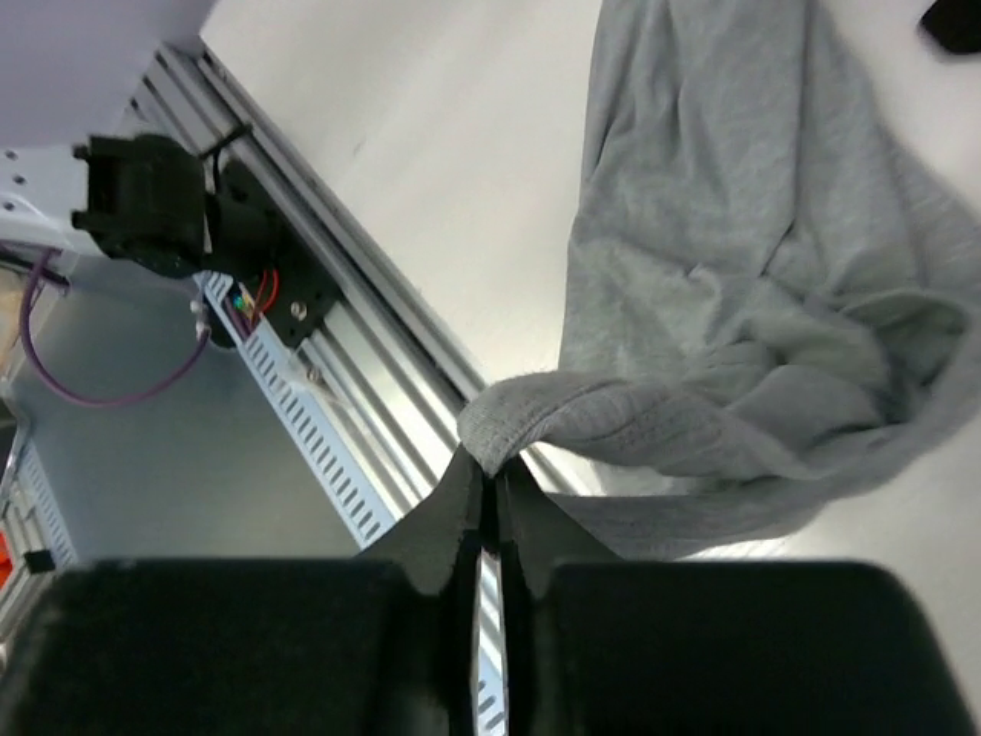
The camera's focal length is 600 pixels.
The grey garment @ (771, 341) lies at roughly 30.0 cm from the camera.
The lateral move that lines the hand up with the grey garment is 14.0 cm right.
